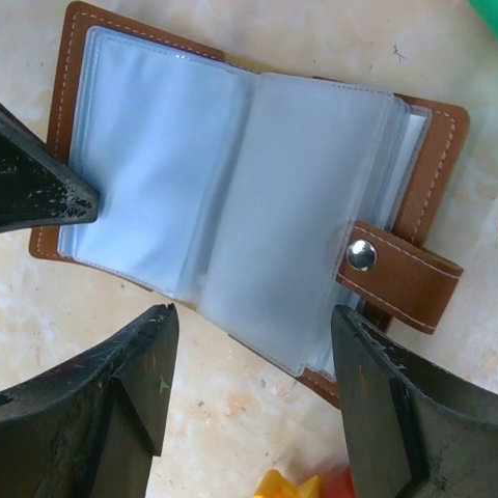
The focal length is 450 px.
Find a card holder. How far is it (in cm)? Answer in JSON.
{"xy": [245, 163], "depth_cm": 16.4}
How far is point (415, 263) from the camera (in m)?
0.130
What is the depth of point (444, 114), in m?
0.131
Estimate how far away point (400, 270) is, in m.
0.132
